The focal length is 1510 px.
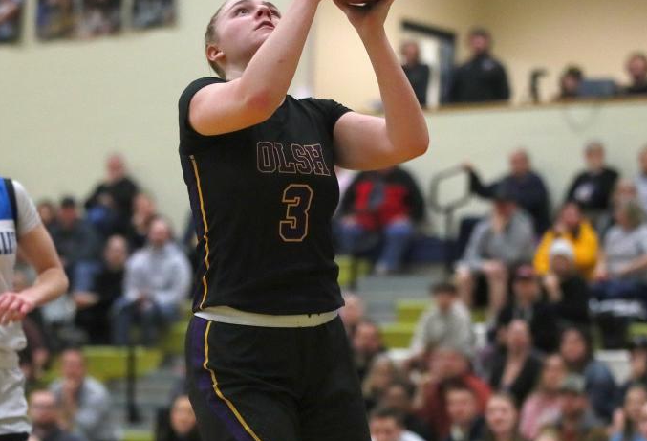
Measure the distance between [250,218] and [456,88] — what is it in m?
12.2

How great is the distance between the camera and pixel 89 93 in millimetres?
17750

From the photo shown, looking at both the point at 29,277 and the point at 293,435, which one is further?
the point at 29,277

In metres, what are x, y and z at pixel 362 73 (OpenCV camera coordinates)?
(0.44, -1.66, 17.01)

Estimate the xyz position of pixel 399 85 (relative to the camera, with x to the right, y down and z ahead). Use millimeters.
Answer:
(218, -385, 4296)

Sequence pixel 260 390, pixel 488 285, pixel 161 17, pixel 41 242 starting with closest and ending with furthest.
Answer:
pixel 260 390 < pixel 41 242 < pixel 488 285 < pixel 161 17

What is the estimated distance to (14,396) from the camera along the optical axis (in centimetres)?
542

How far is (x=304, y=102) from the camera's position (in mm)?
4559

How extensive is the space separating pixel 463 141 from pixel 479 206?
28.6 inches

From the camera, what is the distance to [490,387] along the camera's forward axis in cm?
1155

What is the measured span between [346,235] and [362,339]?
325cm

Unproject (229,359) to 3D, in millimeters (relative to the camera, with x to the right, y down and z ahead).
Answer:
(-257, 381, 4142)

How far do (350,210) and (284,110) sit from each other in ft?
35.8

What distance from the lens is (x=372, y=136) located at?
443 cm

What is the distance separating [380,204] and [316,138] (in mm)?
10715

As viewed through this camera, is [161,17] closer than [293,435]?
No

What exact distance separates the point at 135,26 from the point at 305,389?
45.2ft

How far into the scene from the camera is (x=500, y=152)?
1583 centimetres

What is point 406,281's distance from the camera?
14.9 metres

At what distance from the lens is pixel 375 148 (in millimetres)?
4423

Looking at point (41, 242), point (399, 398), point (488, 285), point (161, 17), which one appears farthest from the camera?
point (161, 17)

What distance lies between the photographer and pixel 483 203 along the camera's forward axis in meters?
15.8

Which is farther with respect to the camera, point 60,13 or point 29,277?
point 60,13
